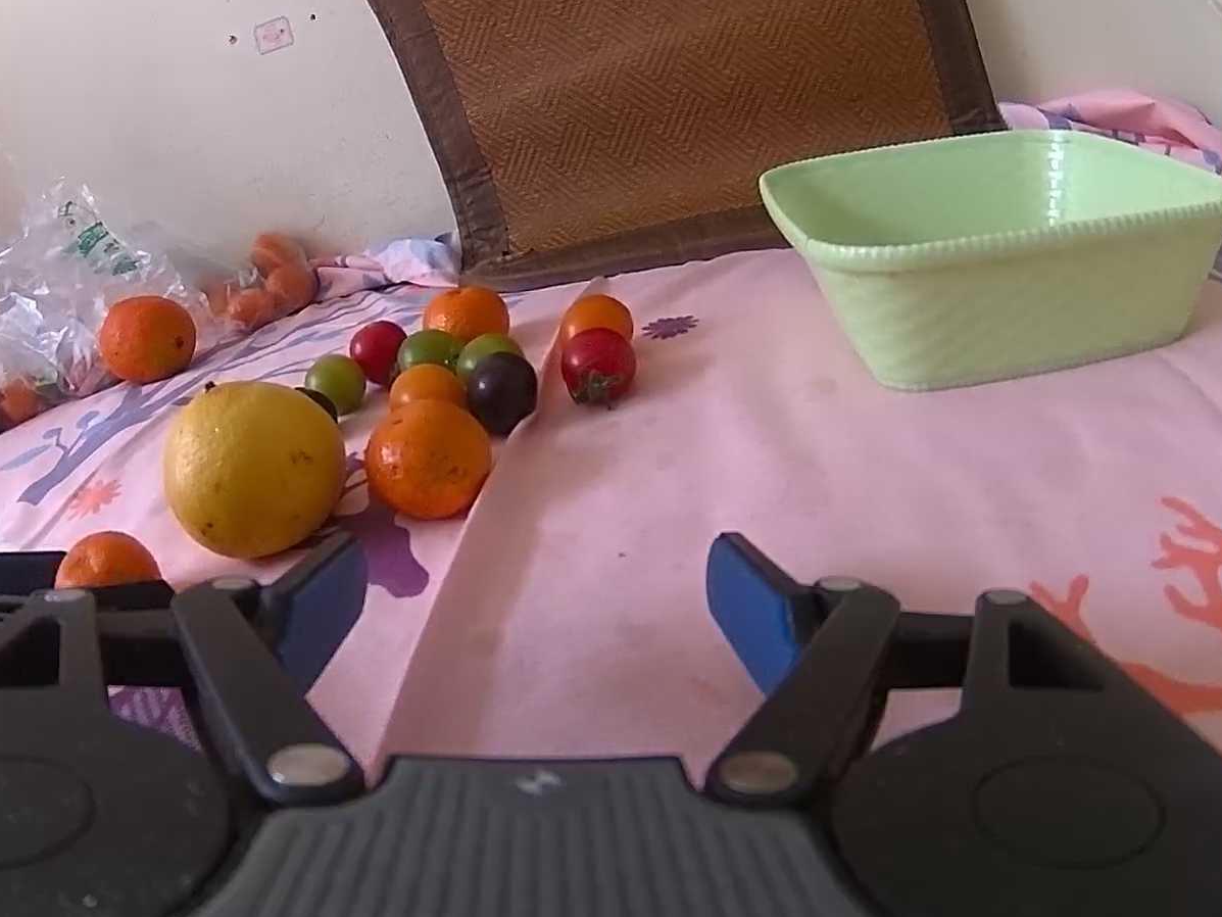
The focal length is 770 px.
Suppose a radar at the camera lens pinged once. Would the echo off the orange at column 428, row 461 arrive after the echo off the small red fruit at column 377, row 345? No
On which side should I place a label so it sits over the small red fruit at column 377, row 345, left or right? Left
